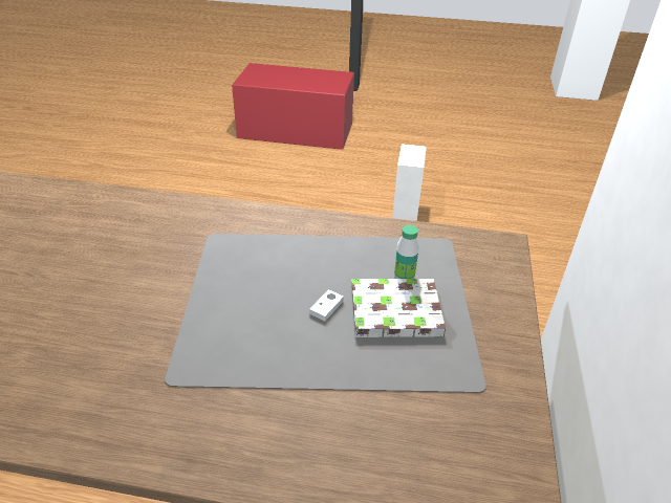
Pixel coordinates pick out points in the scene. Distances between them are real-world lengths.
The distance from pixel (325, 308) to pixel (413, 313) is 6.5 inches.
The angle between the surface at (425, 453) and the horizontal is 0°.
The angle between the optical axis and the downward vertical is 51°.
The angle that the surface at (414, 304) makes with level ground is 0°.
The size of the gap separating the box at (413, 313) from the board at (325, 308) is 0.7 inches.
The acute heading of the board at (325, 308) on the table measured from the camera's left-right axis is 57°.
